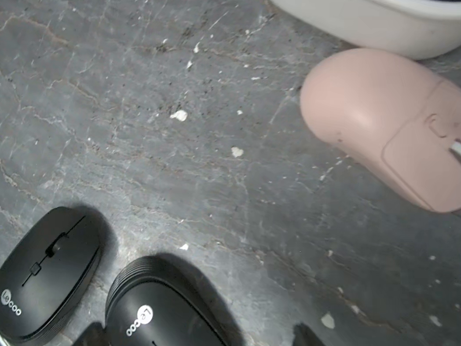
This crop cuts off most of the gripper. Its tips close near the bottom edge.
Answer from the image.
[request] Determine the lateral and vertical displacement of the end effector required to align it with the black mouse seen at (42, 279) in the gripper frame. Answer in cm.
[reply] 10.9 cm to the left; 6.4 cm down
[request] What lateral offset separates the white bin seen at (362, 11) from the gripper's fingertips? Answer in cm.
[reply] 8.3 cm to the right
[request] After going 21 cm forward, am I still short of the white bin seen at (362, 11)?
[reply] No
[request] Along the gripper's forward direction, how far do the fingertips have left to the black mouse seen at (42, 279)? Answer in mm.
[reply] 85 mm
